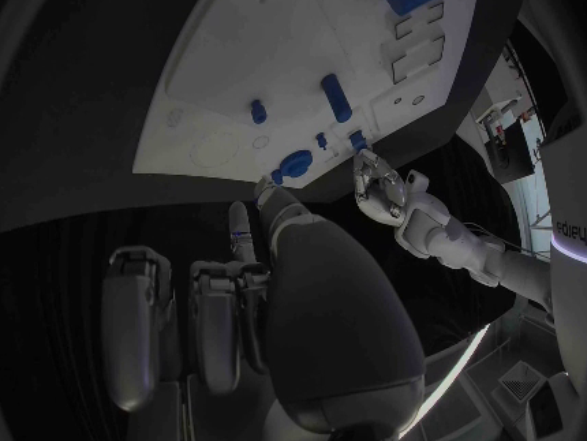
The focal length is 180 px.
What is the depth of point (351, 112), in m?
0.147
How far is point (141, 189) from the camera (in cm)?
20.7
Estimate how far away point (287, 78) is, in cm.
13.3
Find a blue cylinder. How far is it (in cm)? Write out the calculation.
Location: (332, 86)
Endpoints: (327, 76), (346, 120)
Span in the image = √((346 − 327)² + (120 − 76)²) = 48 px
Actual span ≈ 3.9 cm
Depth = focal length × actual span ÷ span in the image = 180 × 3.9 ÷ 48 = 14.6 cm
